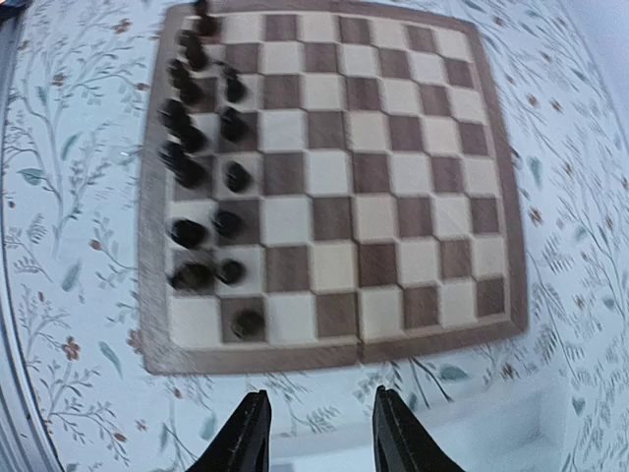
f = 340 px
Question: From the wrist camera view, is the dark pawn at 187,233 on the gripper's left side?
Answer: Yes.

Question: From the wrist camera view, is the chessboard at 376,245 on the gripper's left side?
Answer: No.

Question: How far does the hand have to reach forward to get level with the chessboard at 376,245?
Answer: ~0.13 metres.

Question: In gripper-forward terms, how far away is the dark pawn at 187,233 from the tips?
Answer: ~0.11 metres.

